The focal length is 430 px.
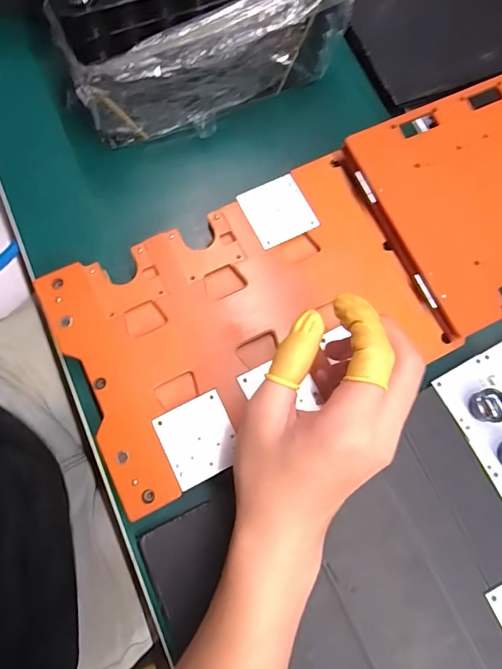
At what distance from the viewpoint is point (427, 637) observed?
10.96 inches

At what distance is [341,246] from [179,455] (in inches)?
7.14

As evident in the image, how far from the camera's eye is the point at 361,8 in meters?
0.374

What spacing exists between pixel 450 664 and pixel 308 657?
0.087m

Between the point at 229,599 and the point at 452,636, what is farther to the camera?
the point at 452,636

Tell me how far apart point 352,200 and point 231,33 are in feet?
0.469

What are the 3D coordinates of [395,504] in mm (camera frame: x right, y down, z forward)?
(96, 113, 297)

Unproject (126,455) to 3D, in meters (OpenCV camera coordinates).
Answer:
(-0.077, 0.074, 0.268)

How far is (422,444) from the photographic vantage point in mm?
309

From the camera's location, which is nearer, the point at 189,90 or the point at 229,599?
the point at 229,599

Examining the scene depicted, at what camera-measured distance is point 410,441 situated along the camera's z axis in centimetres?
30.9

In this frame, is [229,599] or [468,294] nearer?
[229,599]

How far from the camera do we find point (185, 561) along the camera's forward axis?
0.939 feet

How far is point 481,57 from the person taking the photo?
15.07 inches

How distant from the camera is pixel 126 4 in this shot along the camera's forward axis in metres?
0.246

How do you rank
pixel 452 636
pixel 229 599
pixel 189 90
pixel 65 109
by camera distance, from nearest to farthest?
pixel 229 599 < pixel 452 636 < pixel 189 90 < pixel 65 109

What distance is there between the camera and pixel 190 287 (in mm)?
297

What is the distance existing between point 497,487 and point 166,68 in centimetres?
36.6

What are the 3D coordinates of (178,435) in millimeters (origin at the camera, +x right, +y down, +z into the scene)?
(-46, 63, 274)

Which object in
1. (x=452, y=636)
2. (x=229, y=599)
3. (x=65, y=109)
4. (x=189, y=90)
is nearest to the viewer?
(x=229, y=599)

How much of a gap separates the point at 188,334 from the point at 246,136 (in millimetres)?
206

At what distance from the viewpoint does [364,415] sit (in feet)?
0.637
